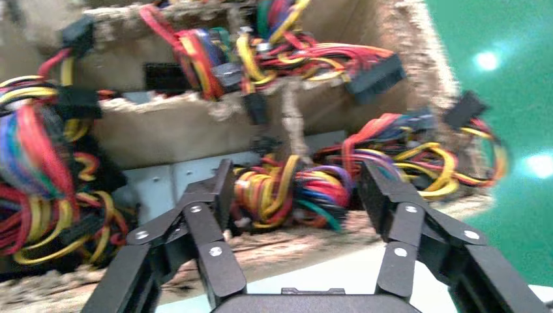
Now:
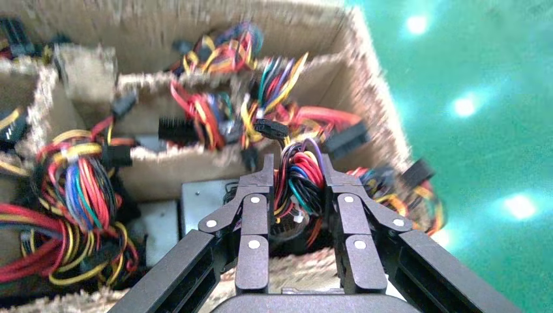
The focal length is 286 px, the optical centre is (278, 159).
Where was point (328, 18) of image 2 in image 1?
out of view
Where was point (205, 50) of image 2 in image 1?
out of view
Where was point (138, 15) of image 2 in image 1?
out of view
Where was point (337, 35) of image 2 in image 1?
out of view
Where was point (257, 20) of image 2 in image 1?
out of view
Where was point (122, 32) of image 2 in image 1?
out of view
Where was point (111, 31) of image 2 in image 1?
out of view
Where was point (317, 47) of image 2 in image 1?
out of view
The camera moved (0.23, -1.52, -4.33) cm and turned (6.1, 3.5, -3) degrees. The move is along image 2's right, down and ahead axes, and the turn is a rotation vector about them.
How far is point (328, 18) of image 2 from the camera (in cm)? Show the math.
Same point in image 1: out of view, so can't triangulate
Estimated depth ≈ 34.8 cm
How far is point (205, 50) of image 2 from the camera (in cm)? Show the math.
Same point in image 1: out of view, so can't triangulate
Estimated depth ≈ 29.1 cm
